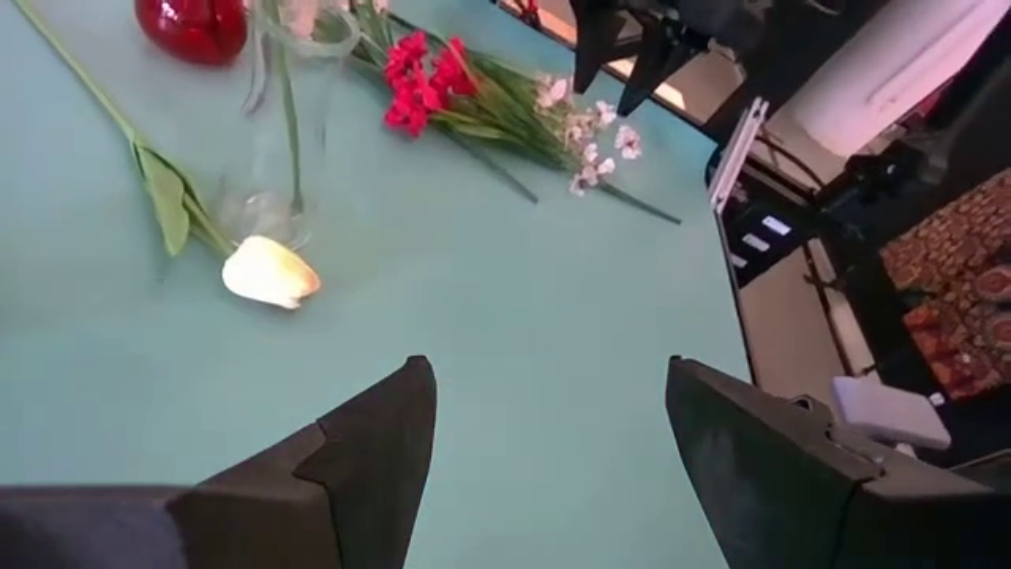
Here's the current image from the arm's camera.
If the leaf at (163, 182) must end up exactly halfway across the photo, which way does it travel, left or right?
Right.

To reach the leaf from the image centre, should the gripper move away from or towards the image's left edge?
Towards.

